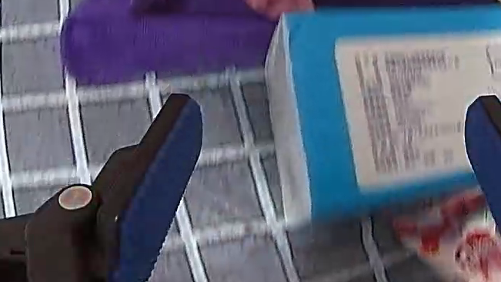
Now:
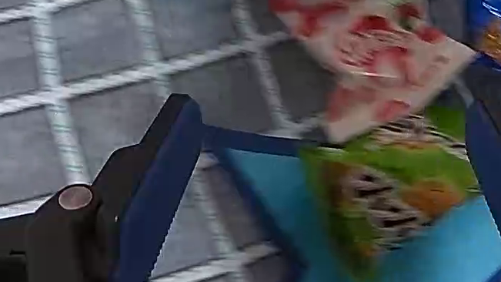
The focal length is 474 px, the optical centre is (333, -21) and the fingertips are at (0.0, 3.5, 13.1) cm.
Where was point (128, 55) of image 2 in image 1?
[270, 279]
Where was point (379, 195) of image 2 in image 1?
out of view
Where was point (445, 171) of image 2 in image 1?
out of view
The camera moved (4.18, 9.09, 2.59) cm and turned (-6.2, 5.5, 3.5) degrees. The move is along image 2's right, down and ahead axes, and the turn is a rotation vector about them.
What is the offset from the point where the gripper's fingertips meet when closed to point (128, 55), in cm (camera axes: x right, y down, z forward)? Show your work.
Match in image 1: (270, 279)
Lens distortion: too large to triangulate
Depth by eye ≈ 17.0 cm
Right of the camera ≈ -8.0 cm
Down from the camera ≈ 3.0 cm
Offset = (right, down, depth) - fingertips = (-8.0, 3.0, 17.0) - (0.0, 3.5, 13.1) = (-8.0, -0.5, 3.9) cm
If I closed now, would that point be between the fingertips? no
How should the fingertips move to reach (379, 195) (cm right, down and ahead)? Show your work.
Match in image 1: out of view, so can't triangulate
Depth by eye ≈ 13.6 cm
Right of the camera ≈ 1.4 cm
Down from the camera ≈ 6.7 cm
Offset = (right, down, depth) - fingertips = (1.4, 6.7, 13.6) - (0.0, 3.5, 13.1) = (1.4, 3.2, 0.5) cm
If I closed now, would that point be between the fingertips? no
